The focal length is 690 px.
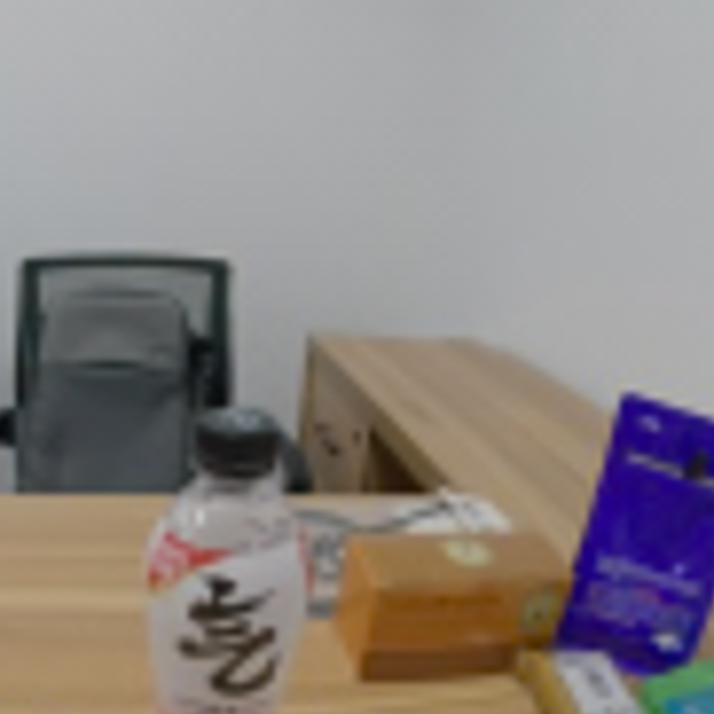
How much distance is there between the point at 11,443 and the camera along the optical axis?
45.26 inches

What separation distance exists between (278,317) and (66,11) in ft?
3.114

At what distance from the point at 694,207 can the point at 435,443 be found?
2.021 ft

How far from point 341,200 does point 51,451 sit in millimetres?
980

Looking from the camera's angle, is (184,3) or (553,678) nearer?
(553,678)

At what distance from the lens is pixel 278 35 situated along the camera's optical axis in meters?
1.578

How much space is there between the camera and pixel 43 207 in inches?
59.25

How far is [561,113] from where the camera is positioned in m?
1.336

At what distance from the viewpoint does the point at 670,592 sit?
1.491 ft

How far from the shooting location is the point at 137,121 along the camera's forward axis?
60.20 inches

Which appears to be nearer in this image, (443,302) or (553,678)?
(553,678)

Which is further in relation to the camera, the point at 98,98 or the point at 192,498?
the point at 98,98

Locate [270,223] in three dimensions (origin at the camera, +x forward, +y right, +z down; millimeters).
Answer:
(1686, -202, -336)

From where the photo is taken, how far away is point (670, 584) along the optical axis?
1.494ft

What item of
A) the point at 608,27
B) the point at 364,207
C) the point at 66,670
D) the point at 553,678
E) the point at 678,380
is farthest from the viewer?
the point at 364,207

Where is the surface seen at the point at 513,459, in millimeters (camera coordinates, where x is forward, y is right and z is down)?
(875, 207, 124)

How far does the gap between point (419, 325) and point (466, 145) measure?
50.4cm

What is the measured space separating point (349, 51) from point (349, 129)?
212 mm

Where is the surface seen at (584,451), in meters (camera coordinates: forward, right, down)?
(0.947, 0.332, 0.120)

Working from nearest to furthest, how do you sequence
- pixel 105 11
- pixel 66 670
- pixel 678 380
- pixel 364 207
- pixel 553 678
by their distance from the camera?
pixel 66 670, pixel 553 678, pixel 678 380, pixel 105 11, pixel 364 207

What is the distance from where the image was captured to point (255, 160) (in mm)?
1638

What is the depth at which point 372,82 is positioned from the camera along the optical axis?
1.674 m

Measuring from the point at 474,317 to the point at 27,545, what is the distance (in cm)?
133.8
